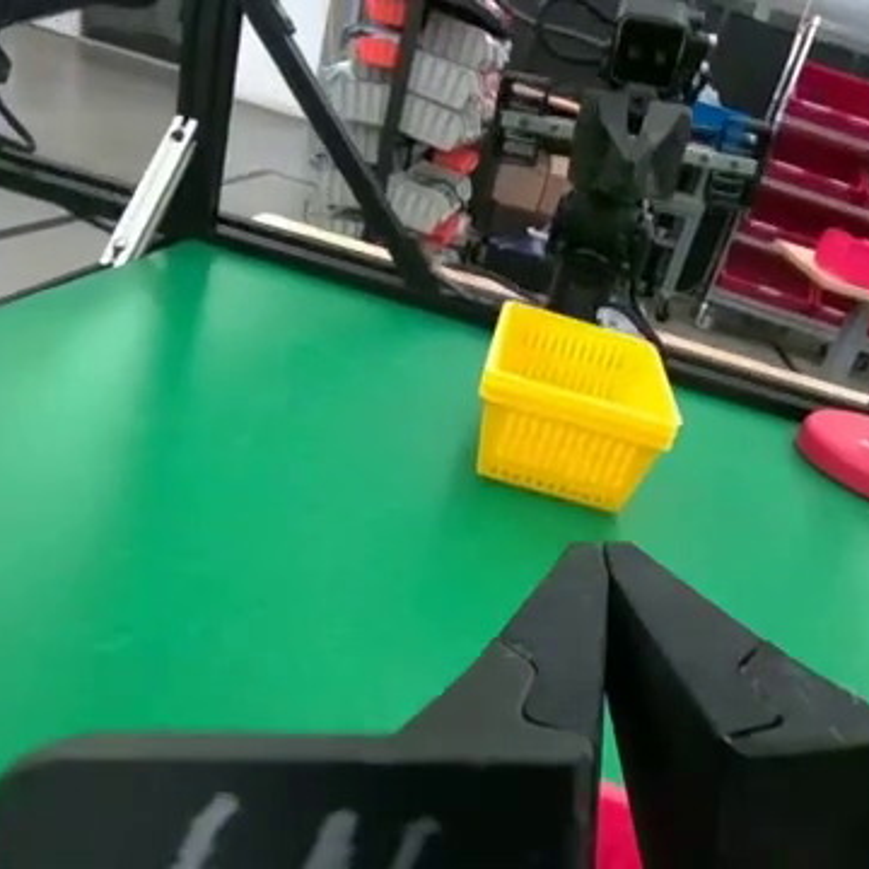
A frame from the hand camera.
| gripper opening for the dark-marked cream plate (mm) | Not found. |
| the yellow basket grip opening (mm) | 110 |
